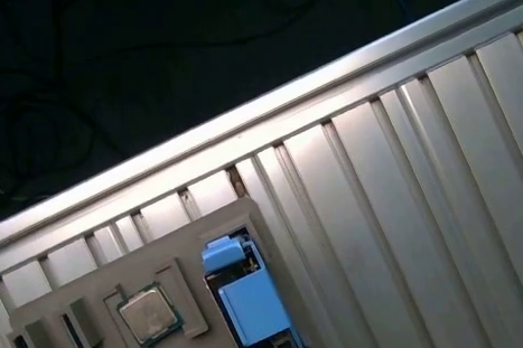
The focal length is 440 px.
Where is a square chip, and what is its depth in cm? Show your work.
Position in the image: (148, 312)
Edge pixels: (136, 294), (162, 336)
Size in pixels = √((162 - 136)² + (336 - 294)²) = 49 px
True size ≈ 3.6 cm
Depth = focal length × true size / size in pixels = 440 × 3.6 / 49 = 32.3 cm
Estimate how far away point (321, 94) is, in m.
0.33
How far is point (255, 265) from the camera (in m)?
0.18
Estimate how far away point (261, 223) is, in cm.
33.0
